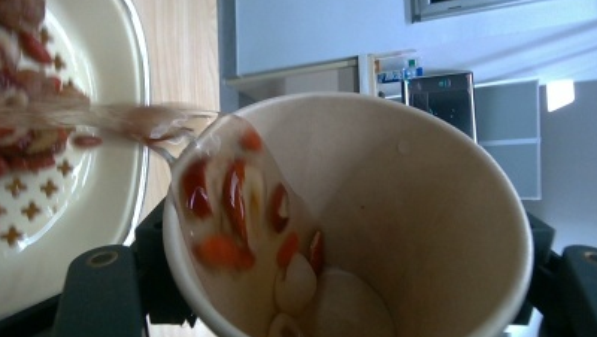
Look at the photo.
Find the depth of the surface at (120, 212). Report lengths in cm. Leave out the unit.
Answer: 14.5
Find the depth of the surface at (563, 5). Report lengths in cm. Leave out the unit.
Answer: 117.0
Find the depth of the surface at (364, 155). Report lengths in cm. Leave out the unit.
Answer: 10.9
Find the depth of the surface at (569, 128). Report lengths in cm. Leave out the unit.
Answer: 186.9
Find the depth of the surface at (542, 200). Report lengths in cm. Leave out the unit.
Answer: 192.3
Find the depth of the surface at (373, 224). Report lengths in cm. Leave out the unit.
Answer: 12.2
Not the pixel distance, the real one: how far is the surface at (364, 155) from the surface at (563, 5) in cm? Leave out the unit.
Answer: 153.6
